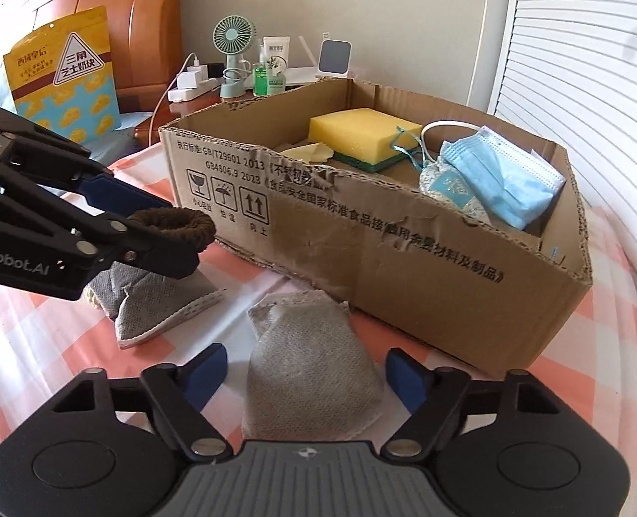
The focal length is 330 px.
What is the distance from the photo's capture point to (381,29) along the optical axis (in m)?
0.716

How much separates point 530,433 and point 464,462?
1.9 cm

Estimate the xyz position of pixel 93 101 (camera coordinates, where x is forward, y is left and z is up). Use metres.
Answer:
(0.538, 0.485, 0.351)

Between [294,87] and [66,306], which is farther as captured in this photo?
[294,87]

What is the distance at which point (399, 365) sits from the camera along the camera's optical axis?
127 millimetres

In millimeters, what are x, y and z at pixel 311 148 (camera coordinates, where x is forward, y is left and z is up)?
(262, 5, 91)

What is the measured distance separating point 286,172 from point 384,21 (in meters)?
0.829

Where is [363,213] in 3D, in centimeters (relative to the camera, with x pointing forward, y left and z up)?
(13.7, -1.9, 1.9)

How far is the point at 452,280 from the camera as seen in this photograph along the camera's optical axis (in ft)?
0.420

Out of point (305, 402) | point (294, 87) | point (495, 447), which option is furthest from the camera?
point (294, 87)

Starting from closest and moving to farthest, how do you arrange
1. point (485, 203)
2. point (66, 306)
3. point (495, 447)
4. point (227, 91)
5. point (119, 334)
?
point (495, 447) → point (119, 334) → point (66, 306) → point (485, 203) → point (227, 91)

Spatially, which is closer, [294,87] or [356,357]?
[356,357]

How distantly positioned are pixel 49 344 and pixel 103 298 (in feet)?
0.175

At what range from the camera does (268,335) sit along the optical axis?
145 millimetres

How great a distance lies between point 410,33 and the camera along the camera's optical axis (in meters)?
0.708

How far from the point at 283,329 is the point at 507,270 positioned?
0.320ft

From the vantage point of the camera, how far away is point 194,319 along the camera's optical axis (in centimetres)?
17.0

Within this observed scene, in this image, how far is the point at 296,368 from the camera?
133 mm

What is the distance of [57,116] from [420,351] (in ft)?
2.552

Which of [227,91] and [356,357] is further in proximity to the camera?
[227,91]

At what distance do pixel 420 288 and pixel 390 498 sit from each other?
4.15 inches

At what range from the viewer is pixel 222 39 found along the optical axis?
62.9cm

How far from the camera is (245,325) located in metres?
0.170
